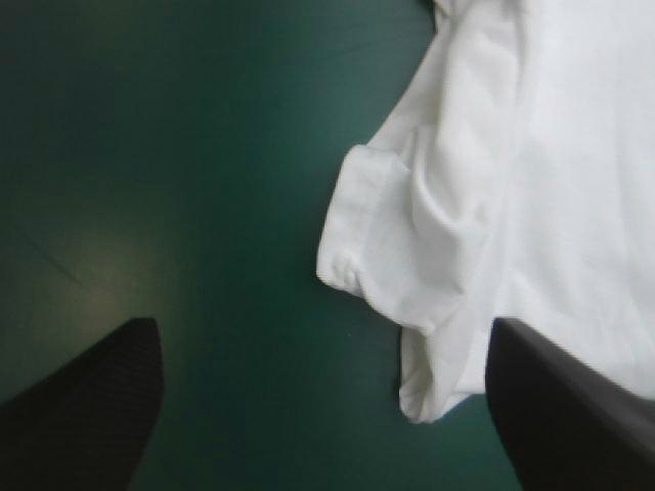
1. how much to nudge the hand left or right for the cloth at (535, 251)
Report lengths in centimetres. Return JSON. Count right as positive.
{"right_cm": 10.2}
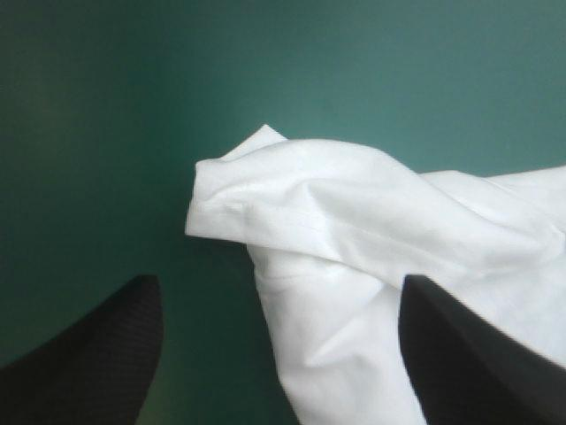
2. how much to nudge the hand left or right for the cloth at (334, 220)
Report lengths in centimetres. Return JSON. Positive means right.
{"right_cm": 3.0}
